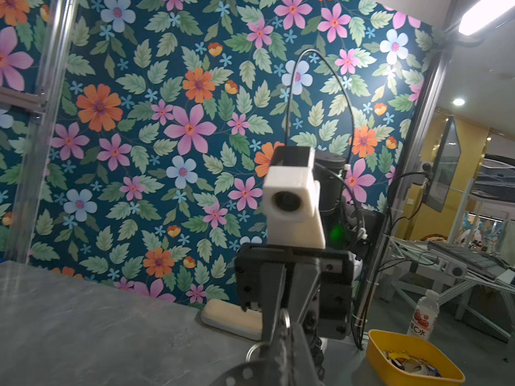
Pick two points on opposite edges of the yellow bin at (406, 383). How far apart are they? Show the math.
Real span ≈ 25.4 cm
Edges: (367, 358), (463, 374)
Apparent span = √((463 − 367)² + (374 − 358)²) = 97 px
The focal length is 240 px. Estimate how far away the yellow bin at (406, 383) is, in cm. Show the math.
Depth = focal length × real span ÷ apparent span = 240 × 25.4 ÷ 97 = 62.8 cm
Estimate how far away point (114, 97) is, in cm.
66.7
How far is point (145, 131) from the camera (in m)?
0.683
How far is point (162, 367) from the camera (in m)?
0.481
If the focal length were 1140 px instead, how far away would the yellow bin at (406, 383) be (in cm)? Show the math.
Depth = focal length × real span ÷ apparent span = 1140 × 25.4 ÷ 97 = 298.5 cm
